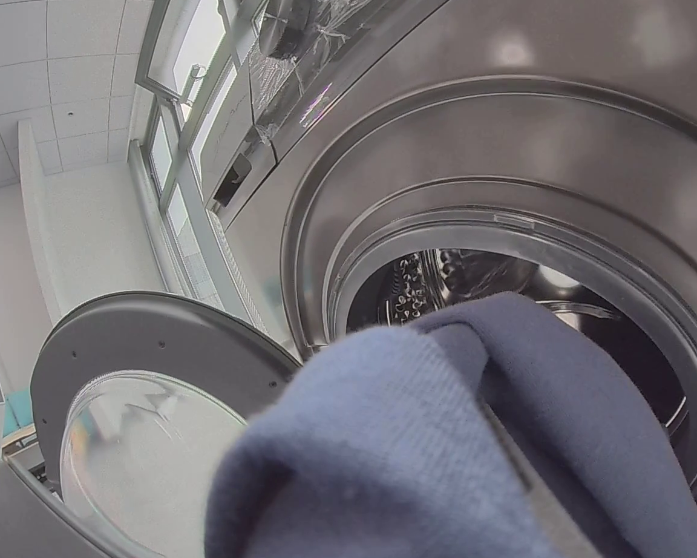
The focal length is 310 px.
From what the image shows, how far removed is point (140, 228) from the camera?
12.163ft

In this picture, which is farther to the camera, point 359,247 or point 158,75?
point 158,75

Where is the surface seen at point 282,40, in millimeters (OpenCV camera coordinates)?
(-59, -172, 196)

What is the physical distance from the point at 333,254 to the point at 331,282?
3.3 cm

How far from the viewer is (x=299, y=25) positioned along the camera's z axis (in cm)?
19.1

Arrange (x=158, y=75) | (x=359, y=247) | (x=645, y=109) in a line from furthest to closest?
(x=158, y=75), (x=359, y=247), (x=645, y=109)

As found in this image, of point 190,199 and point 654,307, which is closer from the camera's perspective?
point 654,307

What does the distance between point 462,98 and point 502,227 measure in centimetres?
7.5

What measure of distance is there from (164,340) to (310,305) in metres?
0.175

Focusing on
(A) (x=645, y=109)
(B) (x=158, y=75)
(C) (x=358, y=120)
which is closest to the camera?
(A) (x=645, y=109)

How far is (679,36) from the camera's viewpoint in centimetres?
5.4

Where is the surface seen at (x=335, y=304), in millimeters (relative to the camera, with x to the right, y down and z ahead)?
(-13, 24, 306)

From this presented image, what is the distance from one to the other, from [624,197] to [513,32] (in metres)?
0.097

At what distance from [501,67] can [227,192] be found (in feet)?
1.141

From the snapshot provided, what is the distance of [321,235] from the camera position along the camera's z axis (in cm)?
28.9

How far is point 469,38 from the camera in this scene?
0.396 ft

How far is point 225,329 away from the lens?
362mm

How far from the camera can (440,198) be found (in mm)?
184

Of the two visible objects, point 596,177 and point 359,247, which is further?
point 359,247

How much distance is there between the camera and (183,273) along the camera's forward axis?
143.83 inches

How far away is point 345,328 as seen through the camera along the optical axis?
1.005 ft

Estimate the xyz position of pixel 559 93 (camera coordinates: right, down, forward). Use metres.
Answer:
(0.093, -0.082, 0.104)

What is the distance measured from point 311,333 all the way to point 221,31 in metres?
2.177
